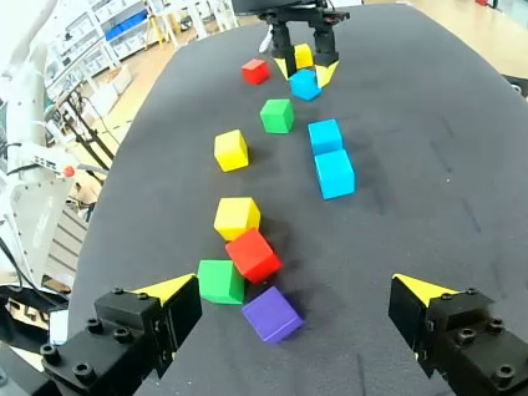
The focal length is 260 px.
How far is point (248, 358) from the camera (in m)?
0.171
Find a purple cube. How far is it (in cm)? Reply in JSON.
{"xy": [269, 313], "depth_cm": 16.4}
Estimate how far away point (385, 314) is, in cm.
17.6
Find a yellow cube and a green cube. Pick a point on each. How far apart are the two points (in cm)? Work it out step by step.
Yellow cube: pixel (231, 152), depth ≈ 27.2 cm
Green cube: pixel (278, 111), depth ≈ 29.4 cm
Gap across the image ≈ 7.0 cm
Depth gap = 29.4 - 27.2 = 2.2 cm
Total distance = sqrt(gap across the image^2 + depth gap^2) = sqrt(7.0^2 + 2.2^2) = 7.3 cm
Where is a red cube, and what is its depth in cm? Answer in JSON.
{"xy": [250, 252], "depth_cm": 19.4}
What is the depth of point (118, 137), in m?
1.875
